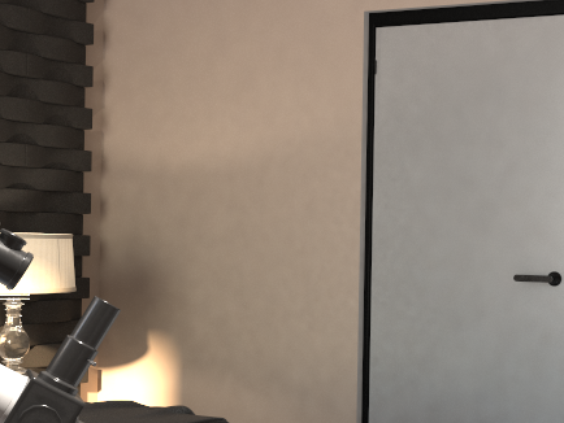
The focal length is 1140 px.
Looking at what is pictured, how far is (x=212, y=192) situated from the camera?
17.8 feet

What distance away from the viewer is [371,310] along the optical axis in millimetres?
4989

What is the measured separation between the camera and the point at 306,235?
5131mm

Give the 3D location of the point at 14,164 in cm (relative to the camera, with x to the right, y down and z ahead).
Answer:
(-114, -20, 527)

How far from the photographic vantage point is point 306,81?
5.15 metres

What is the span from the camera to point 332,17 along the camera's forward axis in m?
5.08

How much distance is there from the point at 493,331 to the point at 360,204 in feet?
2.67

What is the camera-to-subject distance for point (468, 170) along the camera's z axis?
15.5 ft

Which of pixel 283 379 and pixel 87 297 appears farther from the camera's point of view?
pixel 87 297

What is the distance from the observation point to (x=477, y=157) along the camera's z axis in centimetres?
471

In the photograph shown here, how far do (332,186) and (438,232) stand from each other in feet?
1.78

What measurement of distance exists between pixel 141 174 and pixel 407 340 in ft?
5.29

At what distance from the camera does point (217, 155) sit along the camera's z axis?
17.8 feet

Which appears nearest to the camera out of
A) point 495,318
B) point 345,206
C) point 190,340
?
point 495,318

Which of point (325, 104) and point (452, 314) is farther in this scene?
point (325, 104)

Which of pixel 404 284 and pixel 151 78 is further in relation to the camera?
pixel 151 78

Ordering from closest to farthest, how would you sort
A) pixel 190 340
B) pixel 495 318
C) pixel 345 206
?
pixel 495 318 → pixel 345 206 → pixel 190 340

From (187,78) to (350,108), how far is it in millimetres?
909

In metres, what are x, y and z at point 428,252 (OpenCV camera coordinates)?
(0.62, 0.17, 4.83)

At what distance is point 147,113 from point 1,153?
74cm

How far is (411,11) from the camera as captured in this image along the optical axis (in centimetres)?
490

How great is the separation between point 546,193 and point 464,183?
14.8 inches

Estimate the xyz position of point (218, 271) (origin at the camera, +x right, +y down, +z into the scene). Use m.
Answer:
(-0.28, 0.28, 5.40)
